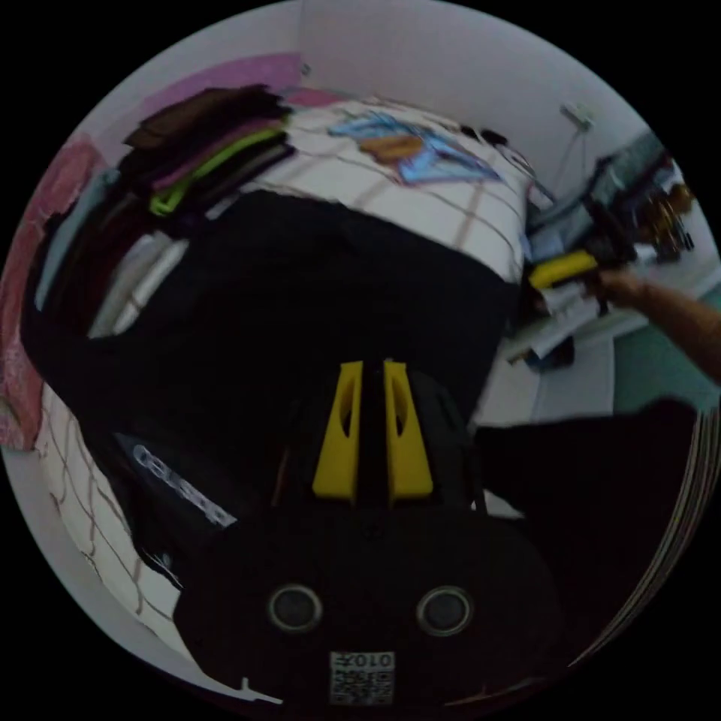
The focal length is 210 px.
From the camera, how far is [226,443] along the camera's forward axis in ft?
0.718

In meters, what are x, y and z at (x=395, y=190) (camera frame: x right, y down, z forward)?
(0.073, -0.422, 0.389)

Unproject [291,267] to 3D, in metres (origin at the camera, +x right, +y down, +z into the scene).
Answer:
(-0.109, -0.149, 0.279)

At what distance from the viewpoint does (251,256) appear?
0.270 m

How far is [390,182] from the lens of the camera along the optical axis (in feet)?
1.295

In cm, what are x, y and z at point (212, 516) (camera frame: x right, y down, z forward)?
(-20.5, 19.9, 19.6)

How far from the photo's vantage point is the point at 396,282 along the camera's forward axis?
0.993 feet

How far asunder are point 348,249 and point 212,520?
44.9 cm

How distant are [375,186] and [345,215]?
16.5cm

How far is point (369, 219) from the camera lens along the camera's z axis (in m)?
0.340

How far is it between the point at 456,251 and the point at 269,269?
1.105 feet

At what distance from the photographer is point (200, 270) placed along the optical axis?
25.0 centimetres

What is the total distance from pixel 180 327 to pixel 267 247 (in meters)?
0.181

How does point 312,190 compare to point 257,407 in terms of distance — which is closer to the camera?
point 257,407

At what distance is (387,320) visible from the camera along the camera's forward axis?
280 millimetres

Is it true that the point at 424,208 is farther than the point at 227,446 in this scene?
Yes

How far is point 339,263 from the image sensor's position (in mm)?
296

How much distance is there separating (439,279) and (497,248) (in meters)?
0.244

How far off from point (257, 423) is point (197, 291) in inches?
8.71

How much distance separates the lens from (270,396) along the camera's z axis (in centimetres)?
23.9
